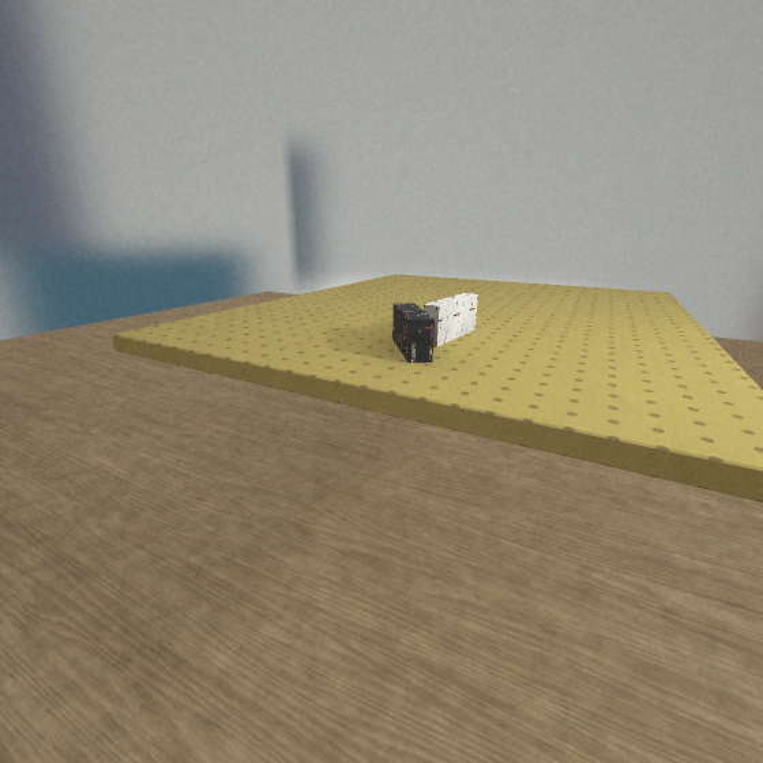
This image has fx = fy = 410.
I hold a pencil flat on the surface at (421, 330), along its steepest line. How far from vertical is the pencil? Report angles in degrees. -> 0 deg
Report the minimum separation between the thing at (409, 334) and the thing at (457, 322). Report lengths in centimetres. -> 0.7 centimeters
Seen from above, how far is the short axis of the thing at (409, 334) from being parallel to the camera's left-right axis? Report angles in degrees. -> 9 deg
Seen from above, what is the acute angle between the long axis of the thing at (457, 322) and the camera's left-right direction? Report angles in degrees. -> 54 deg
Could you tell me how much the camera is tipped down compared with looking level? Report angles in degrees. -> 21 deg
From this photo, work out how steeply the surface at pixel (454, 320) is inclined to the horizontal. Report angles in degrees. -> 90 deg
